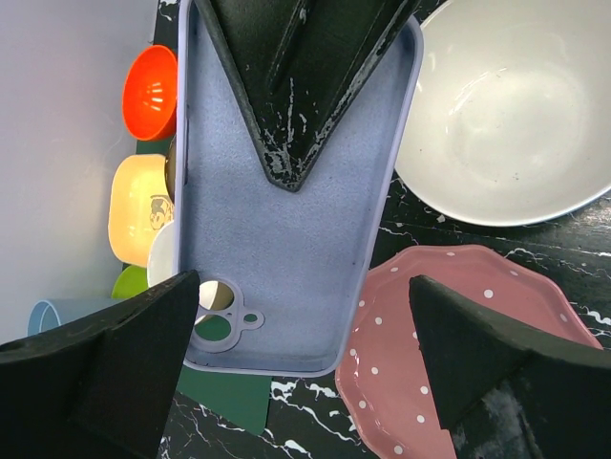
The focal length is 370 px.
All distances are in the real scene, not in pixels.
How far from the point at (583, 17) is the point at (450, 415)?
0.241 meters
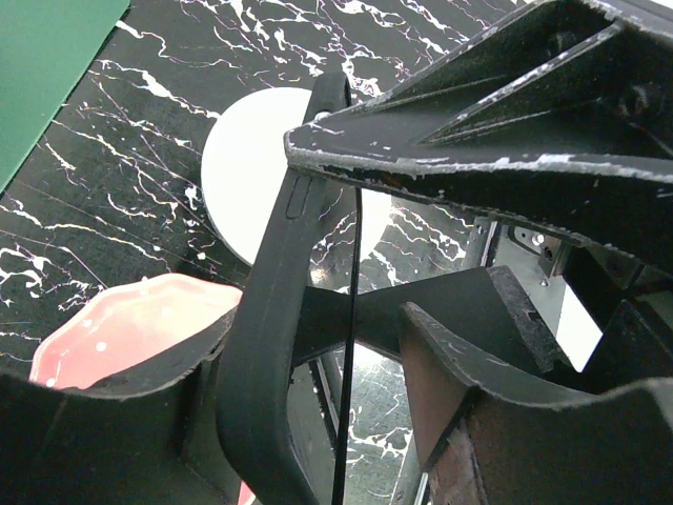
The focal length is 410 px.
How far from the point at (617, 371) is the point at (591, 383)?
0.015 meters
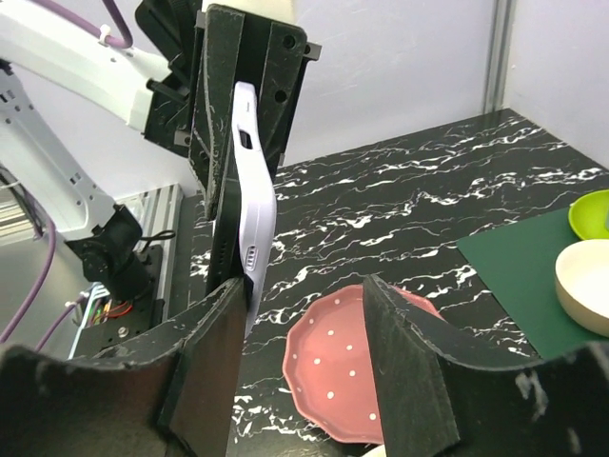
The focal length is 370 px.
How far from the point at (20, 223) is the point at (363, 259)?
0.775 meters
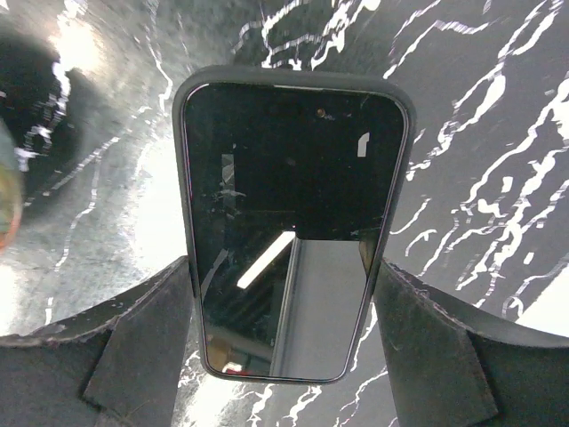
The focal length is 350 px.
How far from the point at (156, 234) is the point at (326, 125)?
0.168 meters
